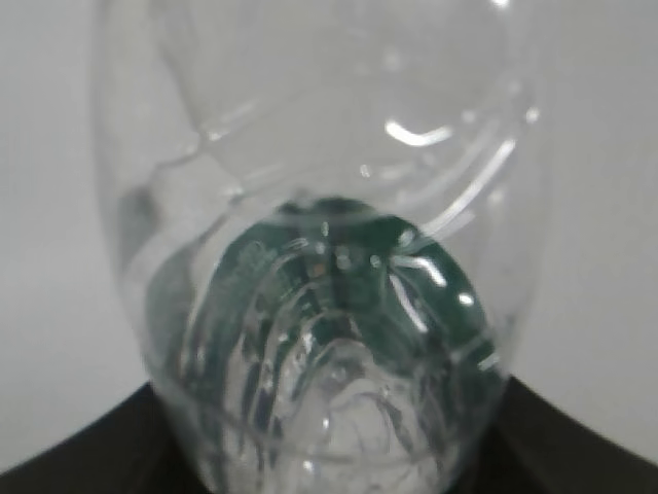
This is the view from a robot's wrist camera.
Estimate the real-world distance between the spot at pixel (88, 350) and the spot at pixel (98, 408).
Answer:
About 0.033 m.
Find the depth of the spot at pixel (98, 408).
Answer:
About 0.287 m.
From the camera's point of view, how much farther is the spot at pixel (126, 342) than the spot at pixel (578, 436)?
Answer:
About 0.247 m.
